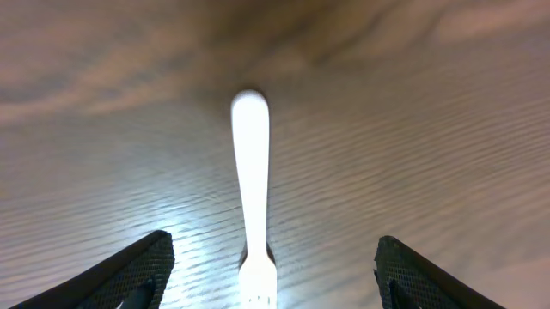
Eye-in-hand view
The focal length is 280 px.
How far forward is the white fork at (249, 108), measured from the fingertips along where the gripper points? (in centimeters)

About 9.2 centimeters.

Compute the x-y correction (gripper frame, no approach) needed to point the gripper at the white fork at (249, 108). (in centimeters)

1.4 centimeters left, 2.6 centimeters up.

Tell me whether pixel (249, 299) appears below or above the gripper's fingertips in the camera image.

Below.

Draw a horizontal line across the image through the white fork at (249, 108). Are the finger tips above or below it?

Below.

